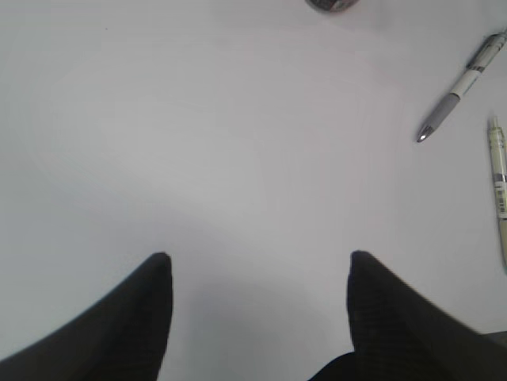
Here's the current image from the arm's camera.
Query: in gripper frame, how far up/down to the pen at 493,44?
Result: up by 2.3 inches
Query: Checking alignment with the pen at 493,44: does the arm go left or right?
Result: right
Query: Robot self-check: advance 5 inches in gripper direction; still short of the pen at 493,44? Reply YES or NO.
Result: YES
